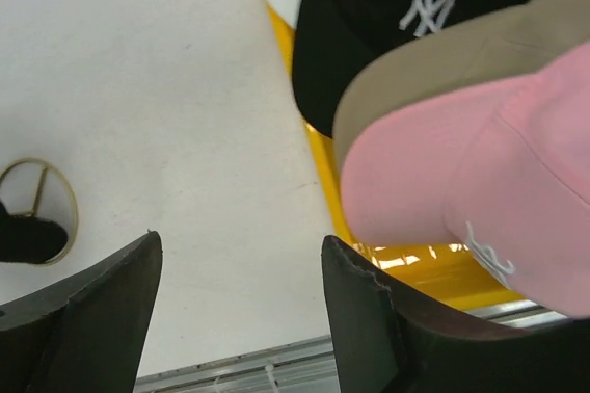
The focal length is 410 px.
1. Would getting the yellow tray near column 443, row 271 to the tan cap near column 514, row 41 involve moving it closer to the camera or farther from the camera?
closer
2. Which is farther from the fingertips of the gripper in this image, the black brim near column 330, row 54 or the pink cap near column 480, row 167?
black brim
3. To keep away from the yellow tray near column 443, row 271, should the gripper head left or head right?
left
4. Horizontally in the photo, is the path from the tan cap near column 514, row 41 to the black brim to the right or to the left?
left
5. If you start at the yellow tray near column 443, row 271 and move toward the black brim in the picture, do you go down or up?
up
